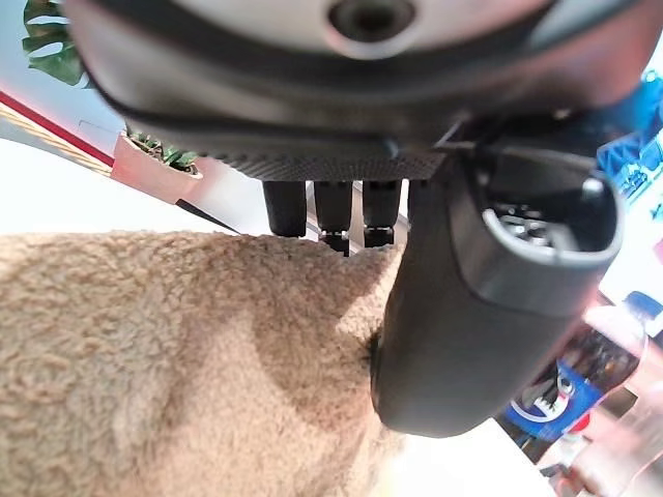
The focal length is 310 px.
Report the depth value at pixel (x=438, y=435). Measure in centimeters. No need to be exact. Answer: The depth is 9 cm.
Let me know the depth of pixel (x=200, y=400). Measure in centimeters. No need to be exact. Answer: The camera is 10 cm from pixel (x=200, y=400).
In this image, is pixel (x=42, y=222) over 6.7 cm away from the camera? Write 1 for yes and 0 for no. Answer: 1
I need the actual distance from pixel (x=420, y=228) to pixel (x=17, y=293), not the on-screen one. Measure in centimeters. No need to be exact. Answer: approx 11 cm
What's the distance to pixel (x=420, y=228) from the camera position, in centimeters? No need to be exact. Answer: The depth is 7 cm.
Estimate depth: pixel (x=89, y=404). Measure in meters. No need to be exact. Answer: 0.09 m or so.
